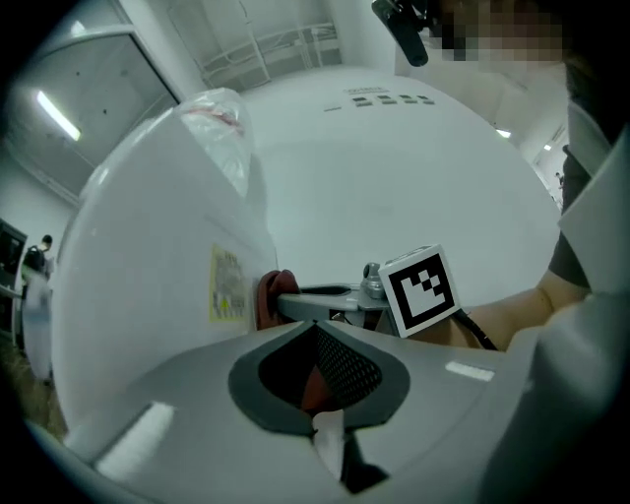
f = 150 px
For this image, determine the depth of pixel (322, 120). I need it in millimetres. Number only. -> 475
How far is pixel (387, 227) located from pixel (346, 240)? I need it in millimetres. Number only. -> 90
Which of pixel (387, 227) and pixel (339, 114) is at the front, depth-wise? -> pixel (387, 227)
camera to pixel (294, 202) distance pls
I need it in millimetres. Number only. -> 341
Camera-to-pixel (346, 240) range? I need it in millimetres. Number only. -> 286
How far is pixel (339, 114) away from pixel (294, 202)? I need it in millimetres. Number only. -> 485
